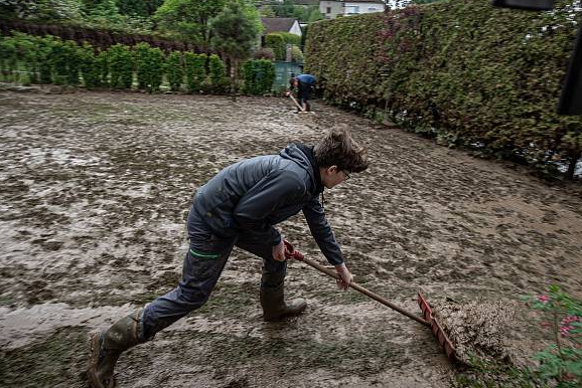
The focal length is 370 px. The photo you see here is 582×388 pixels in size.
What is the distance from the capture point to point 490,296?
3442 mm

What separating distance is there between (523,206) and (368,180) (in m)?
2.55

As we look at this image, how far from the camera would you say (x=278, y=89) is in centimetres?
1840

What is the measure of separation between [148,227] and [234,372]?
8.01 ft

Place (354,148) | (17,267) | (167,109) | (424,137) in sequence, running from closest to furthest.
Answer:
(354,148) < (17,267) < (424,137) < (167,109)

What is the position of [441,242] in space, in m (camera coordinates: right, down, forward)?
(1.90, 0.61, 4.47)

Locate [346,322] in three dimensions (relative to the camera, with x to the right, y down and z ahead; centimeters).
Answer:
(49, 110, 313)

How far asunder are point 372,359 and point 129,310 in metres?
2.00

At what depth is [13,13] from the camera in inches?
728

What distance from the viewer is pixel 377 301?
312 cm

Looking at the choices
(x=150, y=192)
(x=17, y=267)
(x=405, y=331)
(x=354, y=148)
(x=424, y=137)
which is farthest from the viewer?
(x=424, y=137)

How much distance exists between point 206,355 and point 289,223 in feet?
7.87

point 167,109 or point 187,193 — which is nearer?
point 187,193

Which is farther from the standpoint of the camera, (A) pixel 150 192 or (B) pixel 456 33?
(B) pixel 456 33

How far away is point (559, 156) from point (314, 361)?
644cm

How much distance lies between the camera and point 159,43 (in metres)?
20.4

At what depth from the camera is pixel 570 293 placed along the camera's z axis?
11.7 ft

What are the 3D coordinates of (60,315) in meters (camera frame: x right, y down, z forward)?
(-1.82, 0.97, 3.08)

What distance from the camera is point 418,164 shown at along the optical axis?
25.1 ft

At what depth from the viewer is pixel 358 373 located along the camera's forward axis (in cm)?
259

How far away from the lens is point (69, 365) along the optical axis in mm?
2627

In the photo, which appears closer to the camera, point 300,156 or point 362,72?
point 300,156

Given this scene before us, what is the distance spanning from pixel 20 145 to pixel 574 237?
30.6 ft
